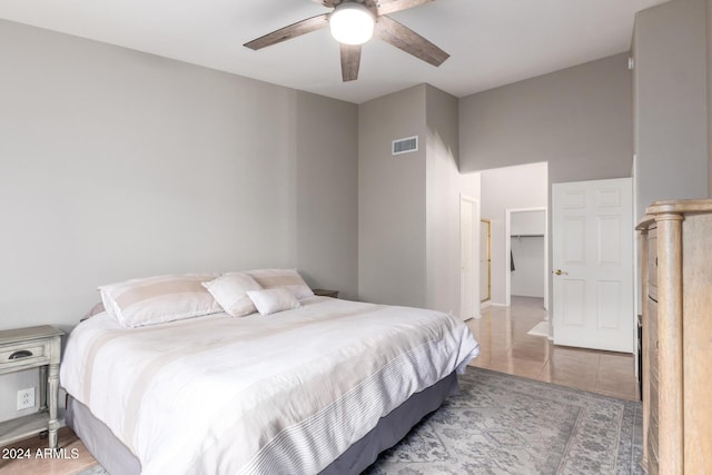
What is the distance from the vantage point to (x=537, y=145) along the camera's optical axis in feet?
14.6

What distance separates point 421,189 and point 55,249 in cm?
346

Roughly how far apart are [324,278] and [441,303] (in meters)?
1.47

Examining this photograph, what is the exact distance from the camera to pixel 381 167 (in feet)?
15.8

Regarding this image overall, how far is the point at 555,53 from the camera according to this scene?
147 inches

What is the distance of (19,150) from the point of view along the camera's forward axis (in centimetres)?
261

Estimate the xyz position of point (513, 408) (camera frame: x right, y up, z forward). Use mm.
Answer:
(1138, -1239, 2725)

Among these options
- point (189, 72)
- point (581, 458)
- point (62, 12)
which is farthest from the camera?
point (189, 72)

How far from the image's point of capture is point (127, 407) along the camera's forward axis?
1.66 meters

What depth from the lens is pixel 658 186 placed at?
2898mm

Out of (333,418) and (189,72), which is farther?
(189,72)

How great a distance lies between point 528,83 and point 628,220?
1.90 meters

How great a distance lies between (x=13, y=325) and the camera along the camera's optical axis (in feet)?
8.36

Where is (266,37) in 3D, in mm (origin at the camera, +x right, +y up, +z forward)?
(-603, 1348, 2537)

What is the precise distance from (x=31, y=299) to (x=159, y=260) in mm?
866

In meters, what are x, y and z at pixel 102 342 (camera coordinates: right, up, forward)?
(-1.43, -0.59, 2.13)

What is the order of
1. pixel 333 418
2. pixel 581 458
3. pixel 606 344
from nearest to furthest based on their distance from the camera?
pixel 333 418, pixel 581 458, pixel 606 344

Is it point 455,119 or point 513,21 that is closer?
point 513,21

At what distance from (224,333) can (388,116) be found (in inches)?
137

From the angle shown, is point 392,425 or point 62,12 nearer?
point 392,425

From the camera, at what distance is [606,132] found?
402 centimetres

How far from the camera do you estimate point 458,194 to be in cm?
512

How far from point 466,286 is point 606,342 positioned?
6.52 feet
